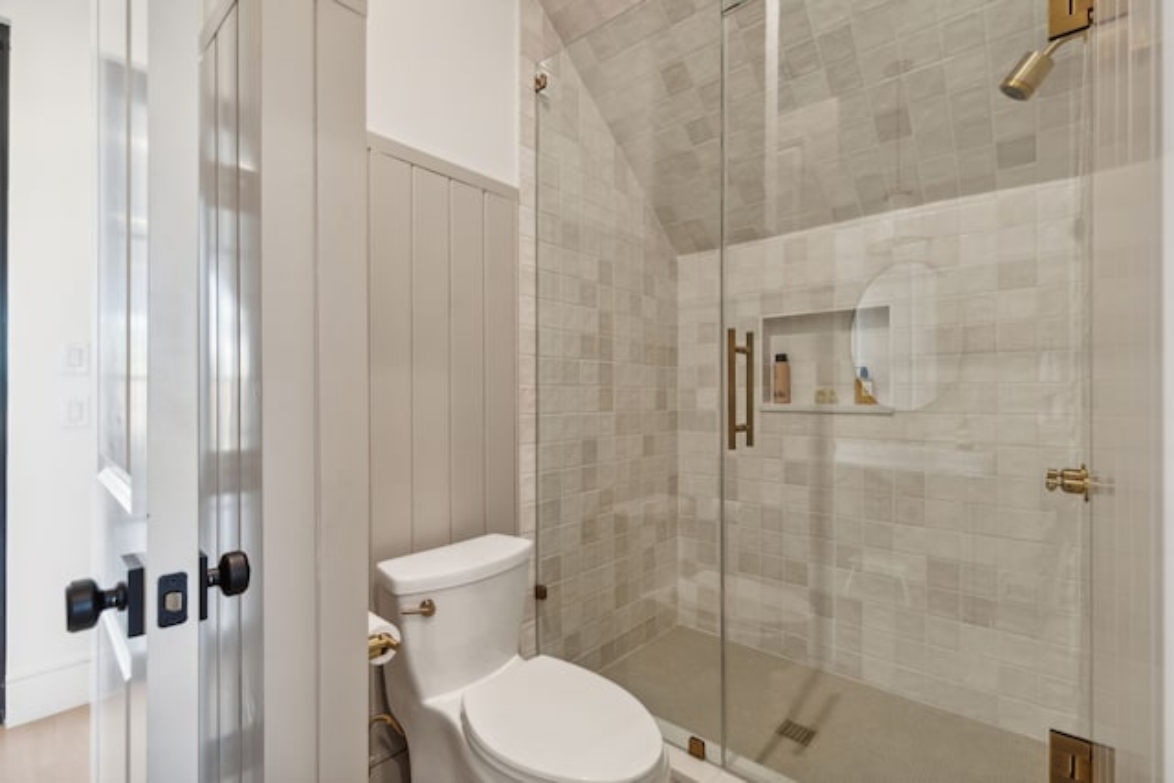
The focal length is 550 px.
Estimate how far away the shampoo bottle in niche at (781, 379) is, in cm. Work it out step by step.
Endpoints: (781, 352), (781, 404)
Actual size ≈ 15.9 cm
Size in the image = 404 - 352 = 52 px
Distance from the camera = focal length × actual size / size in the image = 550 × 15.9 / 52 = 168.2 cm
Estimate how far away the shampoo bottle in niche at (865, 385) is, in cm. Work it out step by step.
Endpoints: (860, 366), (867, 405)
Actual size ≈ 11.3 cm
Size in the image = √((867 - 860)² + (405 - 366)²) = 40 px
Distance from the camera = focal length × actual size / size in the image = 550 × 11.3 / 40 = 155.4 cm
